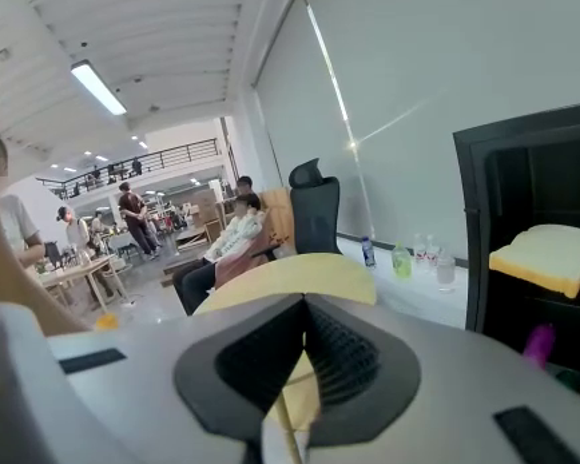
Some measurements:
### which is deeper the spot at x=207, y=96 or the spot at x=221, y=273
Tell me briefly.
Farther: the spot at x=207, y=96

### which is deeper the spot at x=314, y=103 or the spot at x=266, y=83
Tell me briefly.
Farther: the spot at x=266, y=83

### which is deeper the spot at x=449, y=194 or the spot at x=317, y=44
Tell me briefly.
Farther: the spot at x=317, y=44

